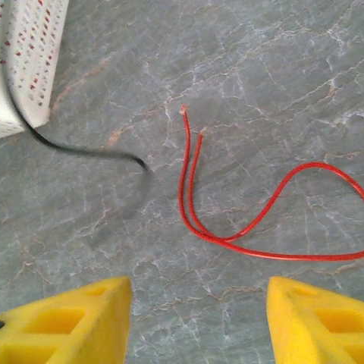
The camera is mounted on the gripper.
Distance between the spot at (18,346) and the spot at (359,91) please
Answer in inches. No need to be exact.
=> About 9in apart.
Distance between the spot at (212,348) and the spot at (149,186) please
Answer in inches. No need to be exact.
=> About 5in apart.
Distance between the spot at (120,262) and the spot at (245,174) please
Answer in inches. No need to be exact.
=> About 5in apart.
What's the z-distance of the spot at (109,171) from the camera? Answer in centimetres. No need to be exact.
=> About 28cm from the camera.
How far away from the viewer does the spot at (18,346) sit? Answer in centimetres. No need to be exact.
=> The camera is 6cm from the spot at (18,346).
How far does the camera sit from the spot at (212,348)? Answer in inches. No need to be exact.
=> Estimated at 8in.
